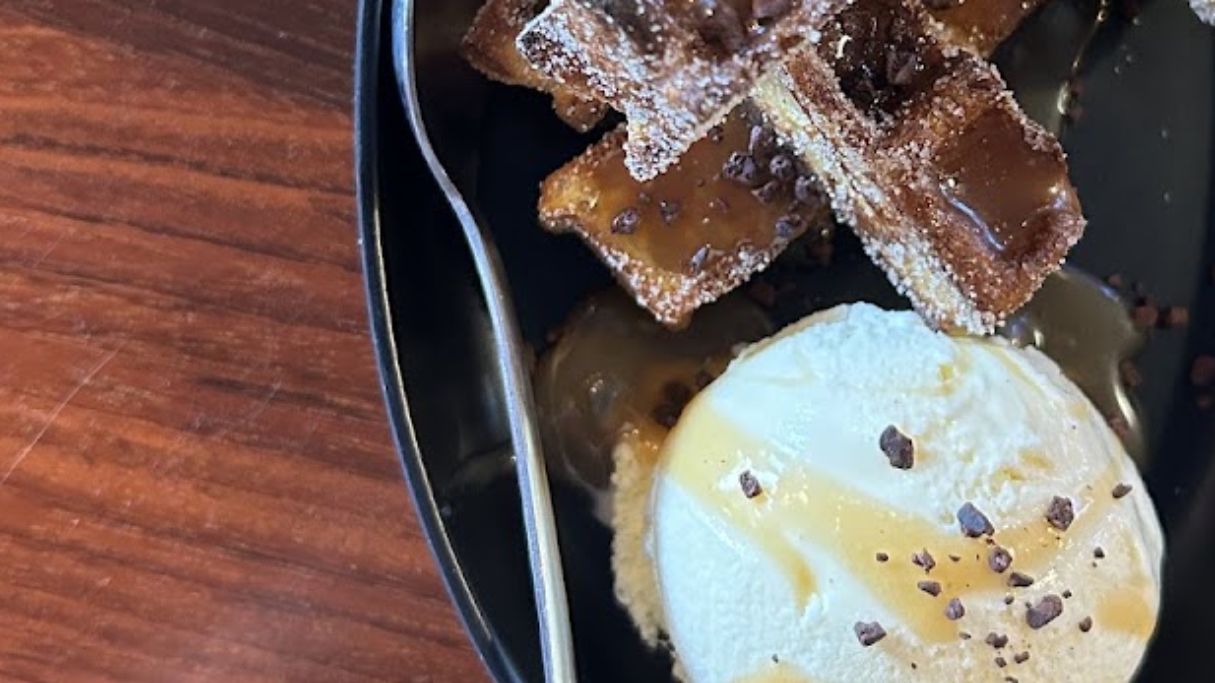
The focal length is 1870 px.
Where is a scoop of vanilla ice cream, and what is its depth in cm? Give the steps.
Location: (895, 561)
Edges: (625, 447), (1135, 666)
Span in pixels = sqrt((1135 - 625)**2 + (666 - 447)**2) = 555 px
Actual span ~ 7.3 cm
Depth = focal length * actual span / span in pixels = 1870 * 7.3 / 555 = 24.6 cm
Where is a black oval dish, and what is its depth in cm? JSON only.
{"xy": [1135, 170], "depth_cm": 26.6}
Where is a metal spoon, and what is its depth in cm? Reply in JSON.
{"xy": [540, 518], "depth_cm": 23.8}
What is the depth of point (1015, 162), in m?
0.235
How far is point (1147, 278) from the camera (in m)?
0.267
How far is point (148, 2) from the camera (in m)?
0.259
